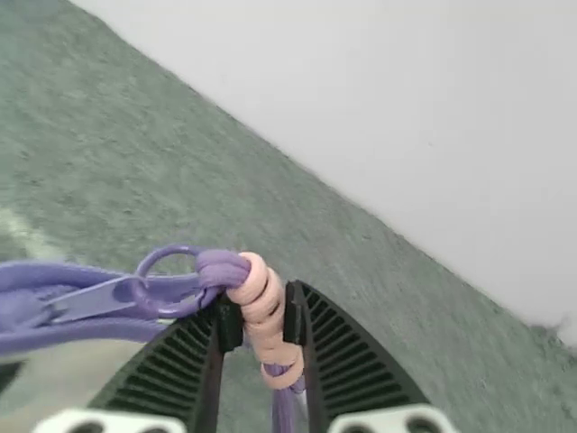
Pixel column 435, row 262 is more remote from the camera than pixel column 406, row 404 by 0.459 metres.
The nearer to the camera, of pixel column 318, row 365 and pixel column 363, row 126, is pixel column 318, row 365.
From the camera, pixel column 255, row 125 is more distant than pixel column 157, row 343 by 0.413 metres.
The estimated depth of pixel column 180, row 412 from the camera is 0.077 metres.
